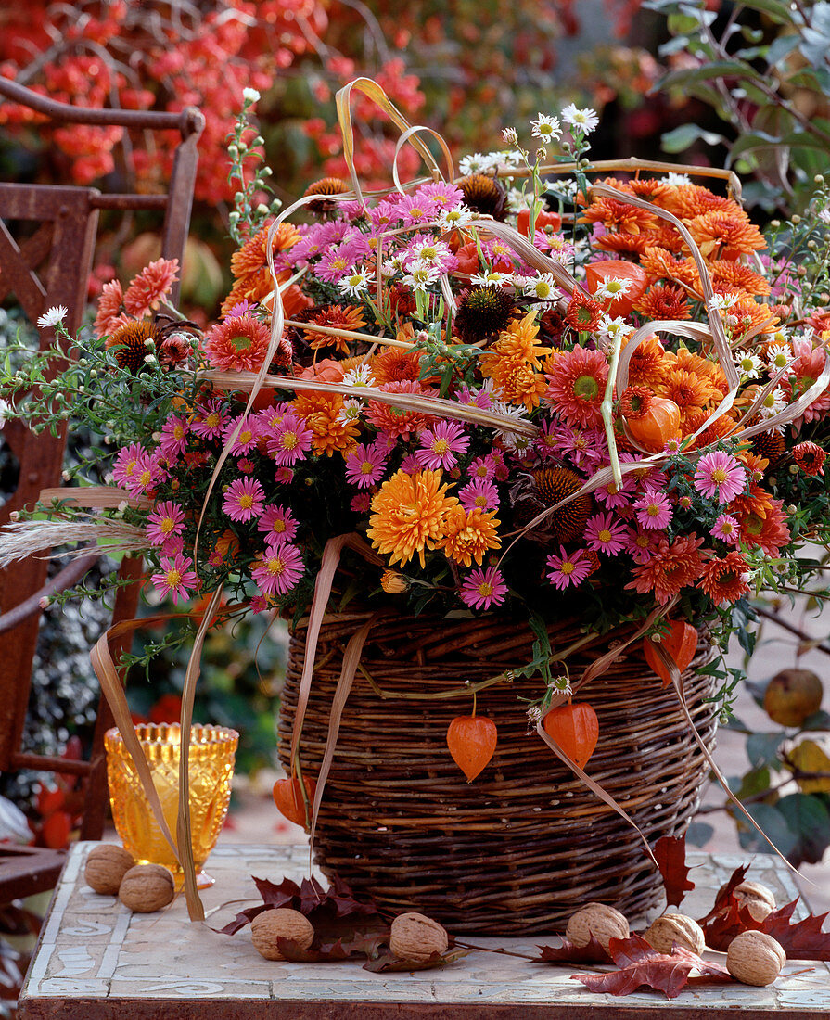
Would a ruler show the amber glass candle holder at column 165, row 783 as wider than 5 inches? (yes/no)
no
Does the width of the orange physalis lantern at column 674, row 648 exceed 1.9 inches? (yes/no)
no
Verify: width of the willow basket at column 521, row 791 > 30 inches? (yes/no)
no
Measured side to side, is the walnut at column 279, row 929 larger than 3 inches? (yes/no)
no
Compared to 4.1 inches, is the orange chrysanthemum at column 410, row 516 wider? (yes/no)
no
